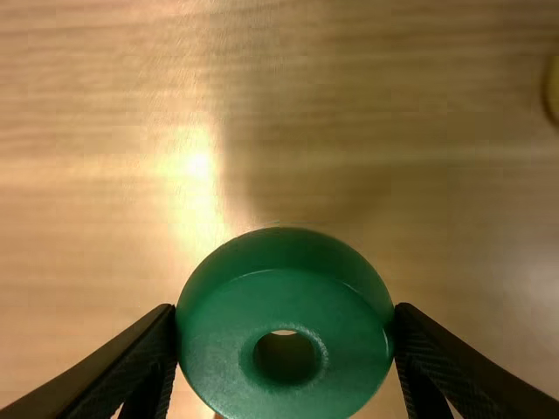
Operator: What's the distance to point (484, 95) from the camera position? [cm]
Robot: 13
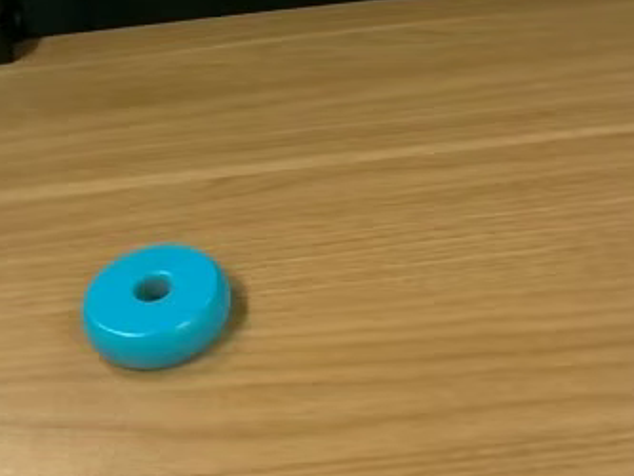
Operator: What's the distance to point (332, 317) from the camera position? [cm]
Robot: 32
